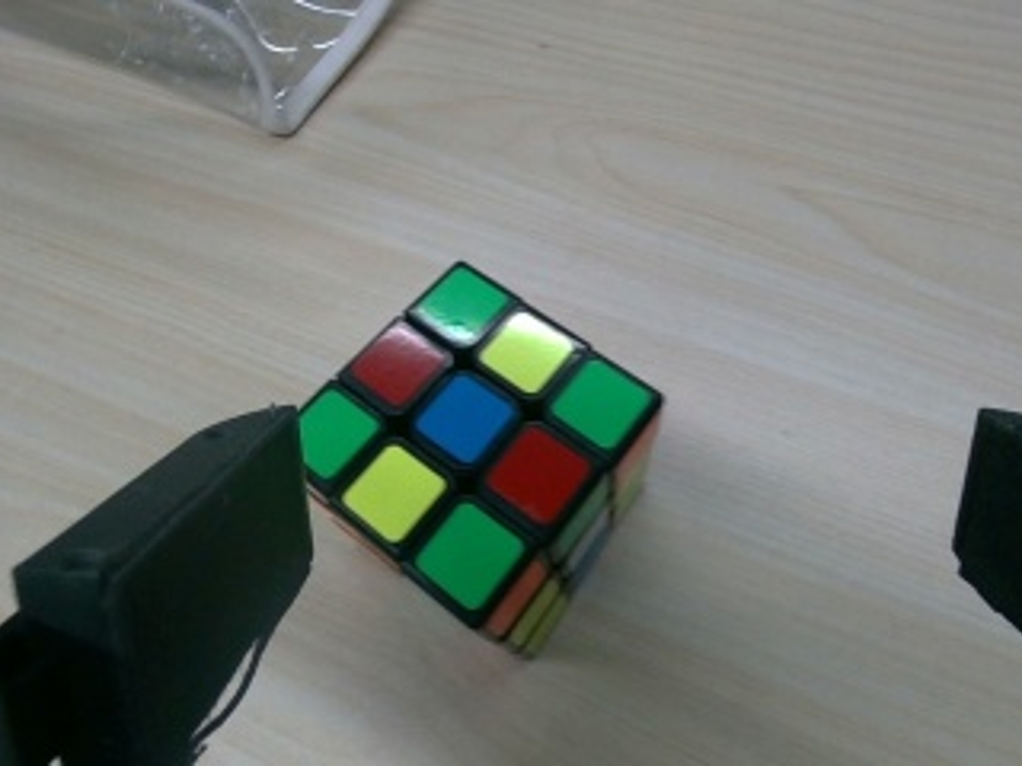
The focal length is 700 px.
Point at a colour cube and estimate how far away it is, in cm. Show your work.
Location: (480, 426)
Edge pixels: (396, 565), (558, 327)
Apparent span = sqrt((558 - 396)**2 + (565 - 327)**2) = 288 px
Physical span ~ 5.5 cm
Depth = focal length * physical span / apparent span = 700 * 5.5 / 288 = 13.4 cm
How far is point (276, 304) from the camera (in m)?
0.217
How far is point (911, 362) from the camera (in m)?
0.199
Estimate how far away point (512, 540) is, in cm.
12.1
